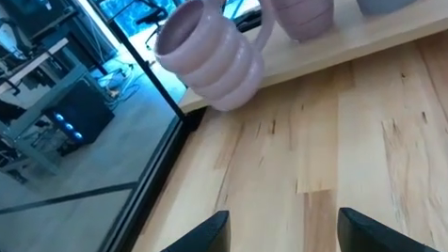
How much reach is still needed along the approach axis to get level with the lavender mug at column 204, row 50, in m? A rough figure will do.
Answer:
0.24 m
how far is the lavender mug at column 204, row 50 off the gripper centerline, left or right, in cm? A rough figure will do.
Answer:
left by 6 cm
